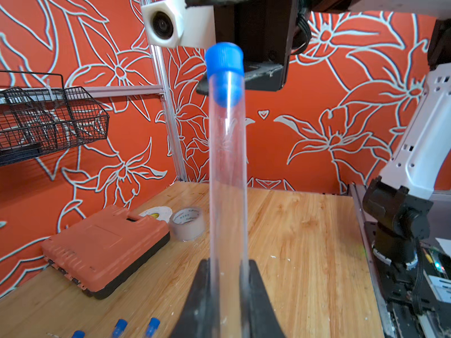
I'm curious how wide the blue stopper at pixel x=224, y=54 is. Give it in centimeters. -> 1.6
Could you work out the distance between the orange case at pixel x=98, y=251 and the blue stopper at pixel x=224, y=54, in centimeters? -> 50.7
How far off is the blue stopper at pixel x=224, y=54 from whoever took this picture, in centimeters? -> 7.9
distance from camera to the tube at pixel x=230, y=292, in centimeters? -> 6.8
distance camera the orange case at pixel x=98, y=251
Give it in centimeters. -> 42.3
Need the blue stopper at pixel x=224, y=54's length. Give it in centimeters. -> 2.7
